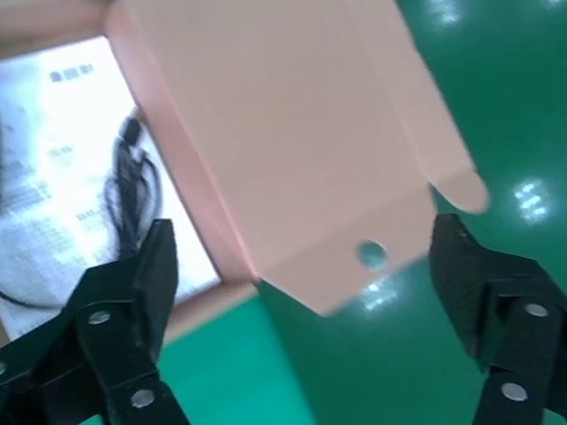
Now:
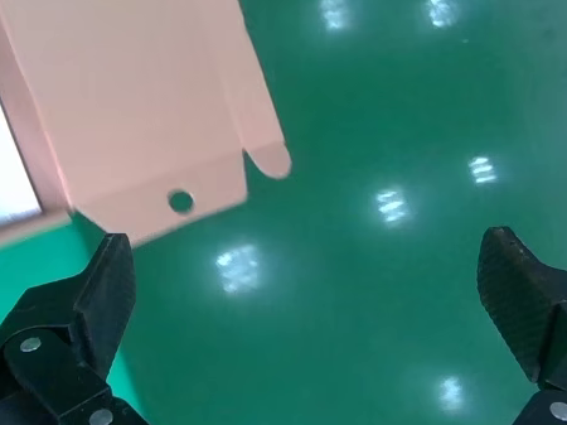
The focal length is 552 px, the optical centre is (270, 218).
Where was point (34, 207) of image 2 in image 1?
[213, 278]
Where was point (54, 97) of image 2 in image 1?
[224, 155]
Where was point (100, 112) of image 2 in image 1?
[272, 165]
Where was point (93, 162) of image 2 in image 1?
[272, 221]
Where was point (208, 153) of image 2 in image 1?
[391, 193]
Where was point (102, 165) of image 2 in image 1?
[281, 224]
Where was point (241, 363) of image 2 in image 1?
out of view
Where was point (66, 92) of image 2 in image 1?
[235, 148]
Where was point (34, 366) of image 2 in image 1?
on the gripper
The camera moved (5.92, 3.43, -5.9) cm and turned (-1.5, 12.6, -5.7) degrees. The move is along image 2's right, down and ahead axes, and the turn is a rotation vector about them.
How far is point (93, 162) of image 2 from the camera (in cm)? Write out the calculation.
Match in image 1: (272, 221)
Lens distortion: small
With the camera's turn undone = (272, 221) rotated by (1.5, -12.6, 5.7) degrees = (149, 200)
Parallax in x = 149 - 93 = 56 px
Pixels from centre = 149 - 270 = -121 px
Depth = (focal length * move right - pixels from centre * move ahead) / parallax = (552 * 5.92 - (-121) * (-5.9)) / 56 = (3267.84 - 713.9) / 56 = 2553.94 / 56 = 45.6 cm
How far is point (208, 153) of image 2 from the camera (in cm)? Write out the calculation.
Match in image 1: (391, 193)
Lens distortion: small
With the camera's turn undone = (391, 193) rotated by (1.5, -12.6, 5.7) degrees = (271, 185)
Parallax in x = 271 - 208 = 63 px
Pixels from centre = 271 - 270 = 1 px
Depth = (focal length * move right - pixels from centre * move ahead) / parallax = (552 * 5.92 - 1 * (-5.9)) / 63 = (3267.84 - (-5.9)) / 63 = 3273.74 / 63 = 52.0 cm
